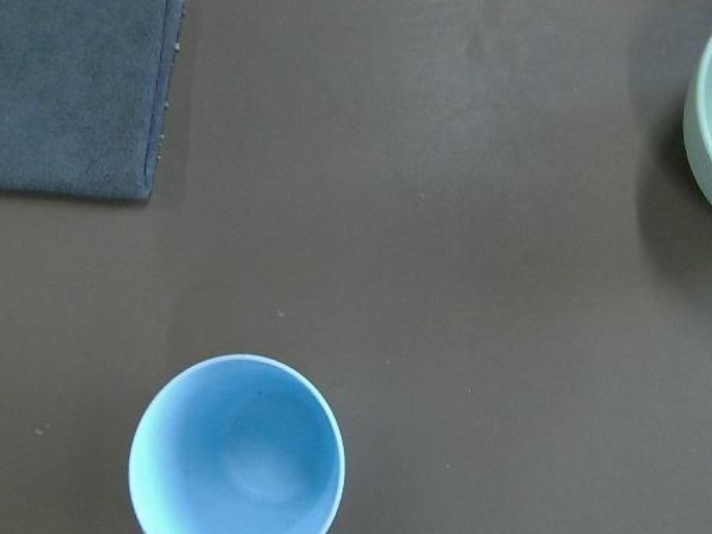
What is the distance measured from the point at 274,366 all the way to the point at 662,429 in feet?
0.62

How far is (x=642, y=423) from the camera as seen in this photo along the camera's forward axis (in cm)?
30.3

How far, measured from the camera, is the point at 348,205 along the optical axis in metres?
0.33

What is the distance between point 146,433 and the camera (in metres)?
0.24

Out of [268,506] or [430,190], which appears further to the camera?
[430,190]

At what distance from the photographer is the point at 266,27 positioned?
345 millimetres

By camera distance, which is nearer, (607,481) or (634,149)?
(607,481)

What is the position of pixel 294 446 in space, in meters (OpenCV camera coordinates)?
(-0.029, 0.085, 0.308)

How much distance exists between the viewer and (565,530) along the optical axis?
0.976 feet

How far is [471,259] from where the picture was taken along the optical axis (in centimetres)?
32.0

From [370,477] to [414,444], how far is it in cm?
2.6

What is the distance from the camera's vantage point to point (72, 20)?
34.1 cm

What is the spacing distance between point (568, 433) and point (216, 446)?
164 mm

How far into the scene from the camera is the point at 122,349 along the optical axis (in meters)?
0.32

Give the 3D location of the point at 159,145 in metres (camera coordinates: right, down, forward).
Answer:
(-0.102, -0.063, 0.336)

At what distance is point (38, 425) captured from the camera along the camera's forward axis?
0.32 m

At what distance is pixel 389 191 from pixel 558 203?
0.08 meters

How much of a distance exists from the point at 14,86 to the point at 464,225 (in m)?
0.24

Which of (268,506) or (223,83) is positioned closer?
(268,506)

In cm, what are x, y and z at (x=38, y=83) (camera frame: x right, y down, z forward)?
(-16.5, -9.6, 33.6)

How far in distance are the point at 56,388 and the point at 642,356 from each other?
11.15 inches
